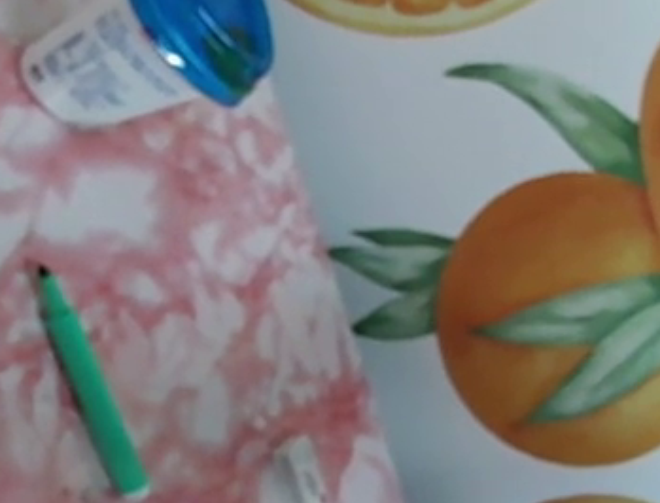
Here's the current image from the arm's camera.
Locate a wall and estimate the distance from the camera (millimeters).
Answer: This image doesn't seem to have a wall in it.
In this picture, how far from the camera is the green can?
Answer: I don't see any green can in this image.
